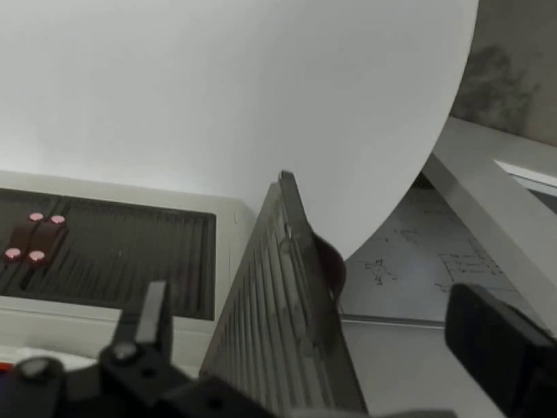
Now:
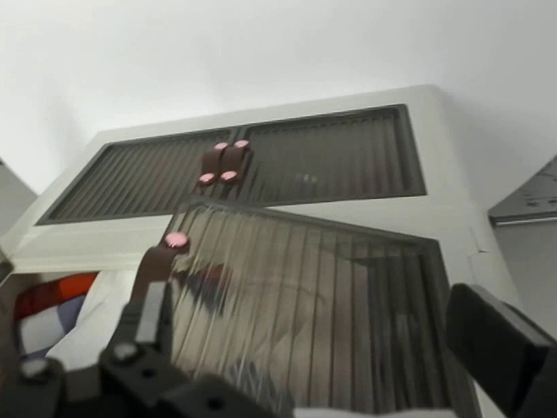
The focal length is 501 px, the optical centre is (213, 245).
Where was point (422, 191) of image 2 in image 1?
[211, 315]
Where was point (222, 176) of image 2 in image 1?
[29, 255]
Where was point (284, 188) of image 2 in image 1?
[90, 282]
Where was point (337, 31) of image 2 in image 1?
[169, 133]
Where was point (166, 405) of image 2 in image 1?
on the gripper
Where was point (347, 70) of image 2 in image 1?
[173, 168]
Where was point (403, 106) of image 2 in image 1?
[213, 217]
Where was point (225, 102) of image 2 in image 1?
[51, 166]
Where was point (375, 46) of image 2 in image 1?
[200, 155]
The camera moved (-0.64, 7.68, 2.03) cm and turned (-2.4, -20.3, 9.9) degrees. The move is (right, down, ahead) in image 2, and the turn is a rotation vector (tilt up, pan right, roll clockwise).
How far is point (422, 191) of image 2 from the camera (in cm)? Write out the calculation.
Same point in image 1: (211, 315)
Lens distortion: small
With the camera's turn undone = (211, 315) rotated by (2.4, 20.3, -9.9) degrees = (406, 281)
Shift in y = 281 - 191 = 90 px
Pixels from centre = 281 - 245 = 36 px
Depth = (focal length * move down - pixels from centre * move ahead) / shift = (501 * 7.68 - 36 * 2.03) / 90 = (3847.68 - 73.08) / 90 = 3774.6 / 90 = 41.9 cm
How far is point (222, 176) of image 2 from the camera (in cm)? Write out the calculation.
Same point in image 1: (29, 255)
Lens distortion: small
With the camera's turn undone = (29, 255) rotated by (2.4, 20.3, -9.9) degrees = (216, 249)
Shift in y = 249 - 176 = 73 px
Pixels from centre = 249 - 245 = 4 px
Depth = (focal length * move down - pixels from centre * move ahead) / shift = (501 * 7.68 - 4 * 2.03) / 73 = (3847.68 - 8.12) / 73 = 3839.56 / 73 = 52.6 cm
